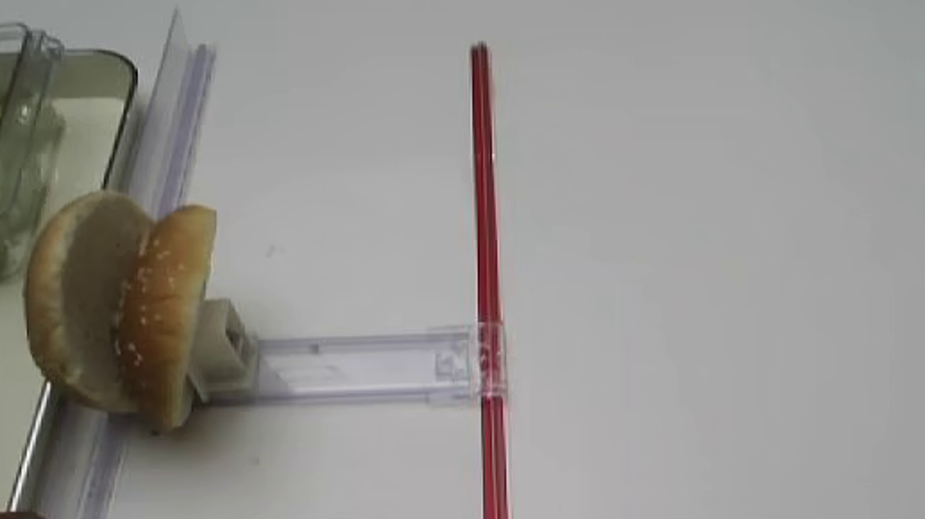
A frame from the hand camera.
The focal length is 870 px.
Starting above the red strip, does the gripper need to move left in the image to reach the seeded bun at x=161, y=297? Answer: Yes
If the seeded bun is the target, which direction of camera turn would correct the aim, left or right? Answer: Left
